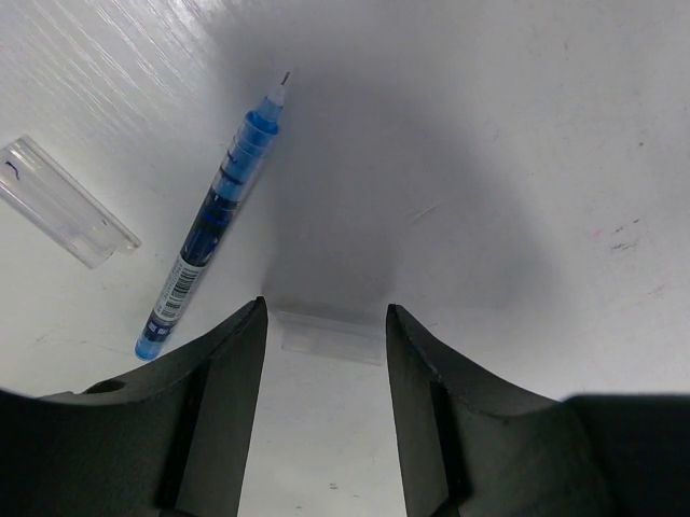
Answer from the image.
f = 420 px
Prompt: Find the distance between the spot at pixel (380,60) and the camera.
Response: Estimated at 10.4 cm.

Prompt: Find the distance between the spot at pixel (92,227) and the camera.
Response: Estimated at 12.9 cm.

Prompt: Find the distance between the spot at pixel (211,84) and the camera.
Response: Estimated at 10.7 cm.

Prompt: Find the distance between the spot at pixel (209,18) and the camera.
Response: Estimated at 9.8 cm.

